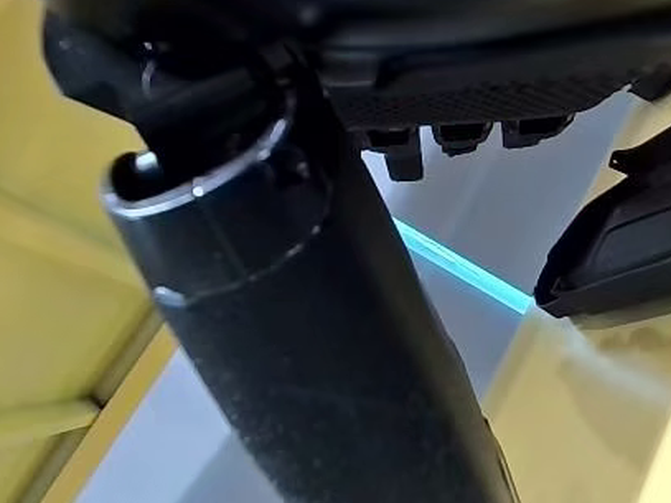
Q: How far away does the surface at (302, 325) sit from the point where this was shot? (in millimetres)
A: 64 mm
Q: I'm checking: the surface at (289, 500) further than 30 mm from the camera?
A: Yes
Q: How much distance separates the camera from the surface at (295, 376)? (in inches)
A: 2.6 in
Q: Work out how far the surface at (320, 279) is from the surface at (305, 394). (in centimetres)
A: 1.7 cm
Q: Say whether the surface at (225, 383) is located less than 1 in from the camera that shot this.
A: No
